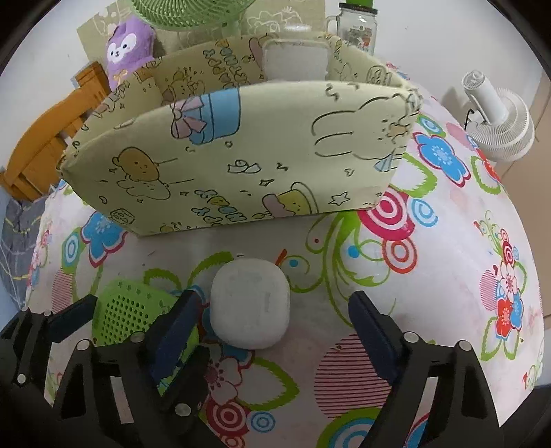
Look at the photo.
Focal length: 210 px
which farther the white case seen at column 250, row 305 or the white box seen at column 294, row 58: white box
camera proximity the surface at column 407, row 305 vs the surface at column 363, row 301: surface at column 363, row 301
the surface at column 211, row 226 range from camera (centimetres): 15
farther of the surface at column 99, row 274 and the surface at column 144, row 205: surface at column 99, row 274
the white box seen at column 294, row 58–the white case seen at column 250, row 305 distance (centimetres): 19
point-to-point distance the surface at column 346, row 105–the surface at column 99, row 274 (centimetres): 22
